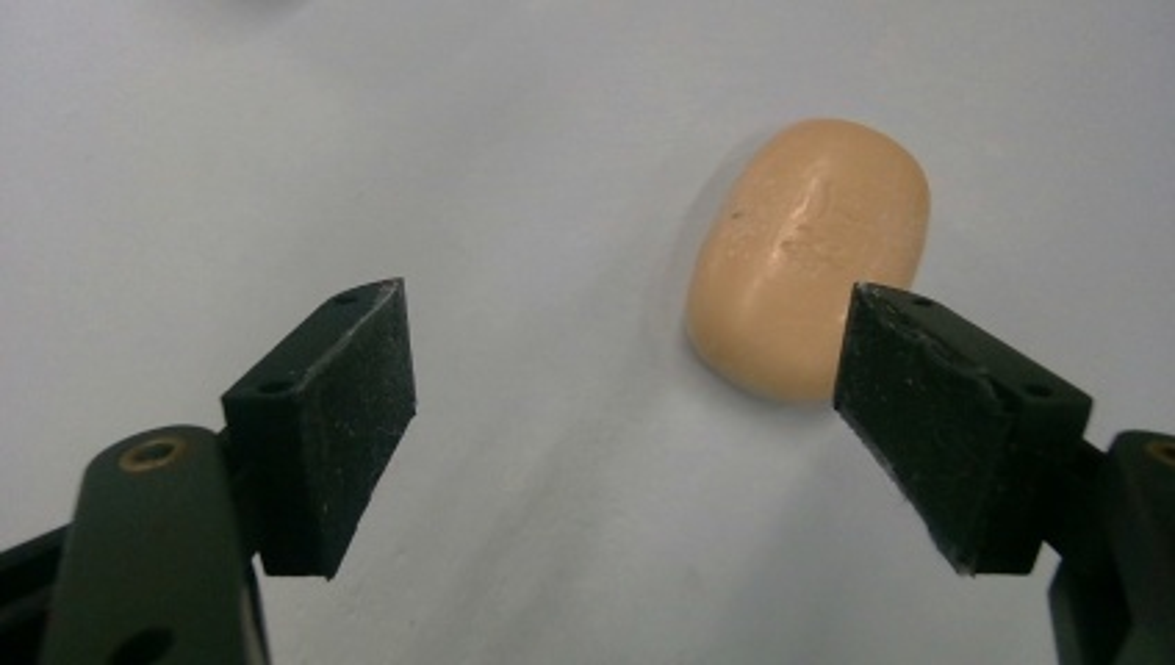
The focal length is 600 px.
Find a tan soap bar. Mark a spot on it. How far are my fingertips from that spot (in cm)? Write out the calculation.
Where the fingertips would meet: at (614, 306), depth ≈ 10.8 cm
Tan soap bar: at (818, 228), depth ≈ 16.6 cm
Ahead = object depth - fingertip depth = 16.6 - 10.8 = 5.8 cm
Right of the fingertips ≈ 5.9 cm
Down from the fingertips ≈ -2.4 cm
Distance = √(ahead² + right² + down²) = √(5.8² + 5.9² + (-2.4)²) = 8.6 cm
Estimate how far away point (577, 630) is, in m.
0.162
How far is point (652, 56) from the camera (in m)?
0.219
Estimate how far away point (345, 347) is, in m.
0.081
